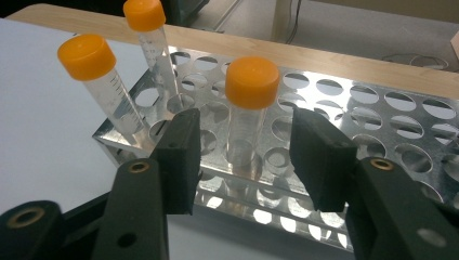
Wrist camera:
**Question:** Is the orange cap at [84, 54]'s center x pixel coordinate greater than the orange-capped tube at [252, 73]'s?
**Answer:** No.

**Question:** Suppose the picture is spun 180°: on which side of the orange-capped tube at [252, 73] does the orange cap at [84, 54] land, right or left?
**Answer:** Right.

